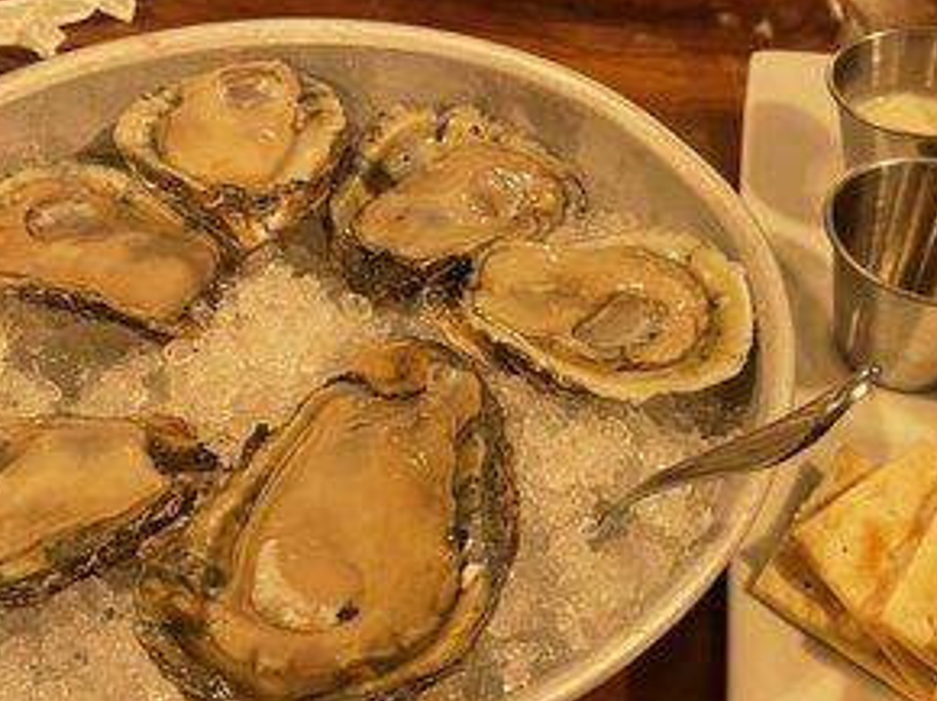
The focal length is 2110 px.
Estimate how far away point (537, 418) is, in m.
0.541
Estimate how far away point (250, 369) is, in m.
0.548
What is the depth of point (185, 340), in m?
0.551
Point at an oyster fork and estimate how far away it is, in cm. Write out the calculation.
Pixel: (747, 447)
Edges: (589, 528), (873, 386)
Span in pixels = sqrt((873 - 589)**2 + (528 - 386)**2) = 318 px
Physical span ~ 7.2 cm
Depth = focal length * physical span / span in pixels = 2110 * 7.2 / 318 = 47.8 cm
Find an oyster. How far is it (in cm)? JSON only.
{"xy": [340, 550], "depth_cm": 51.0}
